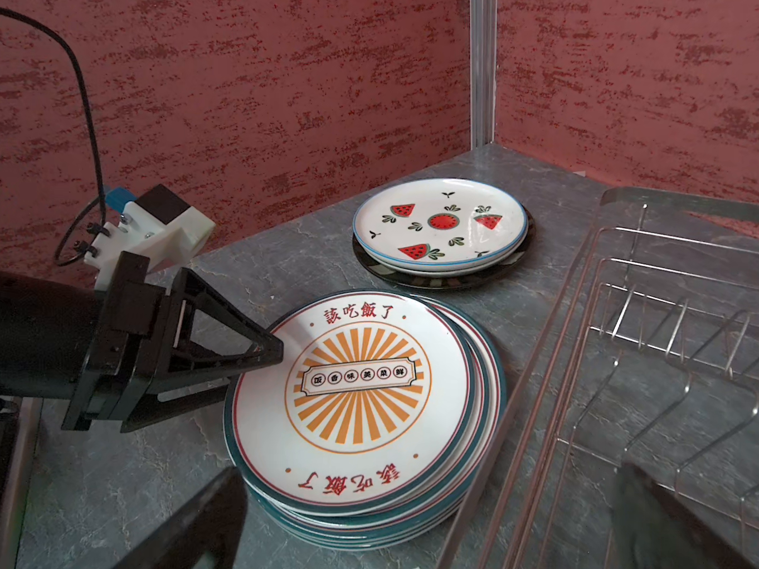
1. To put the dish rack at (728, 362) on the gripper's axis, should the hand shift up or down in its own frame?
down
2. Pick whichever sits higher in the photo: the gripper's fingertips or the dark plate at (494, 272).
the dark plate at (494, 272)
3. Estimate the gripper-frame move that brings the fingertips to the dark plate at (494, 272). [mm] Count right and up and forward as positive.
[79, -87, 291]
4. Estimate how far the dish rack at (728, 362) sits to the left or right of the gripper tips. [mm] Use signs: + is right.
255
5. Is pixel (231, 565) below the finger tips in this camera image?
yep
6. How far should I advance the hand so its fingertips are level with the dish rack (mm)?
183
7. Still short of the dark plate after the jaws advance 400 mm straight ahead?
nope
